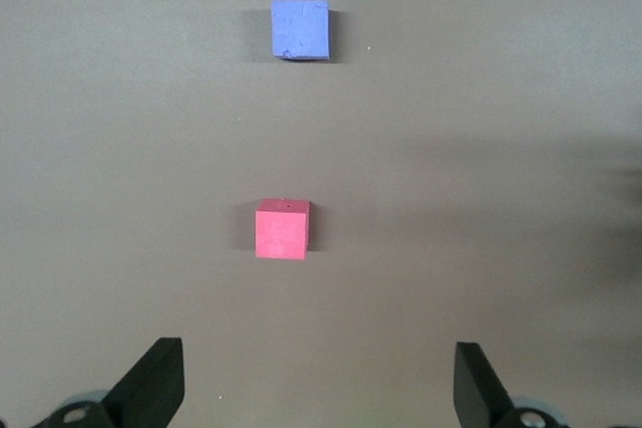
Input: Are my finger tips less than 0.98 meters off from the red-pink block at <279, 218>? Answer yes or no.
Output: yes
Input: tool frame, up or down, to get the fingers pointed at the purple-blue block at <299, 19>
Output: up
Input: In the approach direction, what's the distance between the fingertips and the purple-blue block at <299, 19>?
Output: 0.356 meters
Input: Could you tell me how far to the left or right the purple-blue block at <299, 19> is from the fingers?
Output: left 0.044 meters
